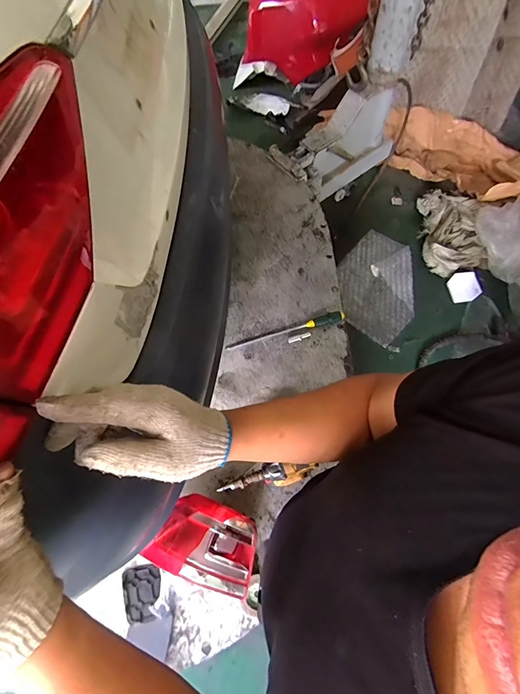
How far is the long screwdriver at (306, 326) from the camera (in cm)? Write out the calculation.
Edges: (226, 345), (344, 317)
Physical size parallel to the image plane: about 40.3 cm
Apparent size = sqrt((344 - 226)^2 + (345 - 317)^2) = 121 px
Focal length: about 350 px
Distance = focal length * physical size / apparent size = 350 * 40.3 / 121 = 116.6 cm
